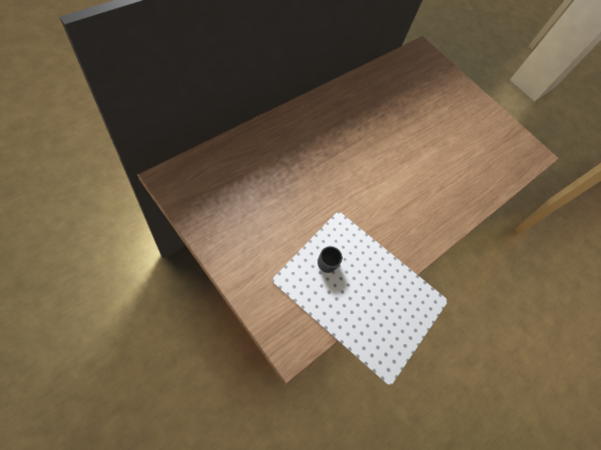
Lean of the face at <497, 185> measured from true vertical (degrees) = 90
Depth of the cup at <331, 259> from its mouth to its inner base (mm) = 39
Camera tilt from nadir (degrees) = 28
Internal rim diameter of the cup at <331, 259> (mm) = 45
